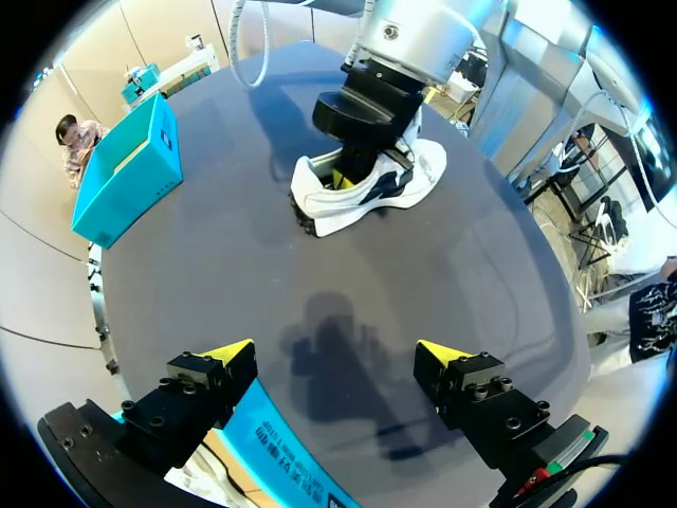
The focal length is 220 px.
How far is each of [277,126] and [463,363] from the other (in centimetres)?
53.4

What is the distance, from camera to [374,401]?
0.270 m

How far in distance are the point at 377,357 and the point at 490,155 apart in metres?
0.815

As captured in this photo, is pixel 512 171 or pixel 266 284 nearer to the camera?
pixel 266 284

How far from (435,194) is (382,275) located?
0.189 metres

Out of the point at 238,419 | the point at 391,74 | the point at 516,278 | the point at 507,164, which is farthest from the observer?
the point at 507,164

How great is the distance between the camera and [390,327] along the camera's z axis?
30.4 centimetres

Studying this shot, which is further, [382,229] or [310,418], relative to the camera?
[382,229]

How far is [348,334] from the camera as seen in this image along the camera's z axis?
30.2 centimetres

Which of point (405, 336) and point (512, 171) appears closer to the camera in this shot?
point (405, 336)

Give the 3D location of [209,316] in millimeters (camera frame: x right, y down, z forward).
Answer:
(-203, 93, 308)

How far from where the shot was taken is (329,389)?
277 millimetres

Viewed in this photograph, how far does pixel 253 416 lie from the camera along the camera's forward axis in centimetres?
20.2

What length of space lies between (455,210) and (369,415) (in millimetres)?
372

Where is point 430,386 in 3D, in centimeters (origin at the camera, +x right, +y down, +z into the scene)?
(4.2, 5.8, 8.4)

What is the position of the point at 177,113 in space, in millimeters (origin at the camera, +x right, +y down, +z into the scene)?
(-553, -502, 500)

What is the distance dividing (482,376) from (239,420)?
0.231 m

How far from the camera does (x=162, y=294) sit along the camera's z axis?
31.8 cm

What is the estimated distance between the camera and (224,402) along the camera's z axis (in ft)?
0.220

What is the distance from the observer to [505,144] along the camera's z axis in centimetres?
53.9

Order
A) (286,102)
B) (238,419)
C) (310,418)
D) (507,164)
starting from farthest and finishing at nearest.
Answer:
(507,164), (286,102), (310,418), (238,419)

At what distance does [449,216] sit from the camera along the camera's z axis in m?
0.359

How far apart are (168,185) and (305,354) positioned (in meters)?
0.449
